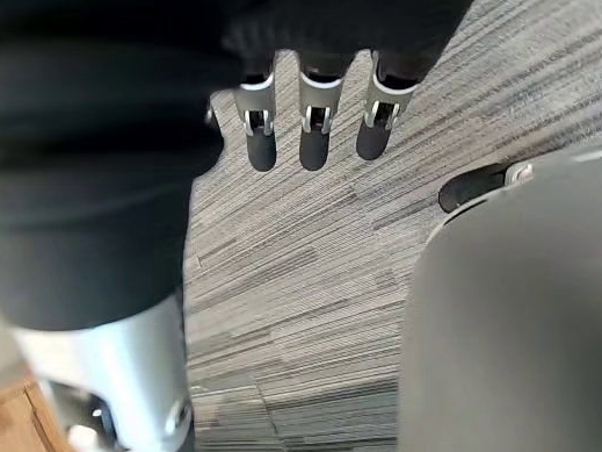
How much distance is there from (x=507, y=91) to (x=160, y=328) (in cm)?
64.2

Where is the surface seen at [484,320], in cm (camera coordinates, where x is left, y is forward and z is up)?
(-8.6, 16.3, -4.4)

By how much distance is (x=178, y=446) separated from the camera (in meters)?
0.096

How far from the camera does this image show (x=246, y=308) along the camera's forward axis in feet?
2.797

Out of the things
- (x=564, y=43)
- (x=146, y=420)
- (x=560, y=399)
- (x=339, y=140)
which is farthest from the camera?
(x=339, y=140)

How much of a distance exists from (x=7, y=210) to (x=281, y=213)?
2.401 feet

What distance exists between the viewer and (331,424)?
75.3cm

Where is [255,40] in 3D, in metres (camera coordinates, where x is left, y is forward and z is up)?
(0.008, 0.068, 0.034)

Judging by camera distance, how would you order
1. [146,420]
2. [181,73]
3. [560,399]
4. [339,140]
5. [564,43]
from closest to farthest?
[181,73] < [146,420] < [560,399] < [564,43] < [339,140]

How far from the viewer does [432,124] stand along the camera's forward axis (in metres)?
0.617

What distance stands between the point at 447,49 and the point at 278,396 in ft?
2.599

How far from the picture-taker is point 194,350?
37.80 inches

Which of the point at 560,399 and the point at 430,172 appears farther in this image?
the point at 430,172

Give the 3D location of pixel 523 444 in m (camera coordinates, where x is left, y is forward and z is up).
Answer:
(-0.084, 0.127, -0.082)

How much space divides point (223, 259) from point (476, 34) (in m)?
0.681

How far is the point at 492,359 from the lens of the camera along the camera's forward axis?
0.151 metres

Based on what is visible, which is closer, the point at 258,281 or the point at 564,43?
the point at 564,43

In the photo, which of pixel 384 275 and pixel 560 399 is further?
pixel 384 275

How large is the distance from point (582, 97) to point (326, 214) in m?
0.435

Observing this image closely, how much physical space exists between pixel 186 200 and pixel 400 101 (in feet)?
0.388

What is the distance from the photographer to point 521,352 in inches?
5.76

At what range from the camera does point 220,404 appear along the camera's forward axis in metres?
0.921

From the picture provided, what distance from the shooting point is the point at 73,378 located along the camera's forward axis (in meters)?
0.068
